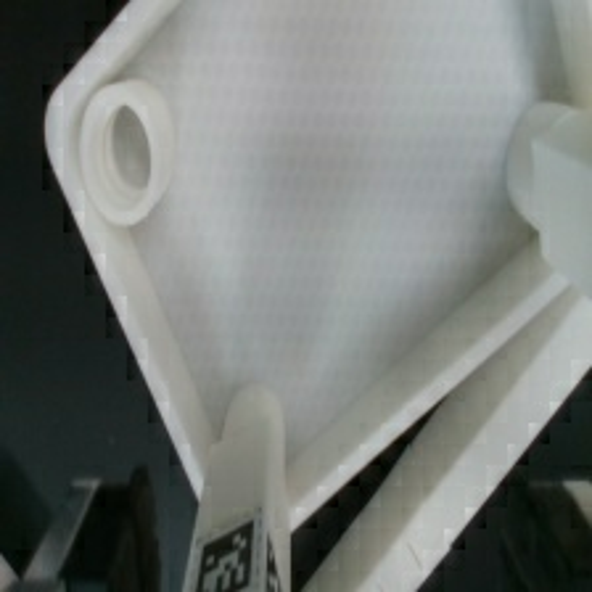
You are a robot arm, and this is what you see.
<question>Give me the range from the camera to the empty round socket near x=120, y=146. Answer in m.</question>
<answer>Roughly 0.197 m.</answer>
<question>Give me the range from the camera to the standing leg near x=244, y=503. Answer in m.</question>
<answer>Roughly 0.166 m.</answer>
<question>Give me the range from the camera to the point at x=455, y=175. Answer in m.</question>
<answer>Roughly 0.206 m.</answer>
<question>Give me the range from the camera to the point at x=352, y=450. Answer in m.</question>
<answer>Roughly 0.204 m.</answer>
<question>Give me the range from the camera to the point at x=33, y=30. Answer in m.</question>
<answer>Roughly 0.192 m.</answer>
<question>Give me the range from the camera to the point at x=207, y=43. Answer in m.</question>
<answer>Roughly 0.192 m.</answer>
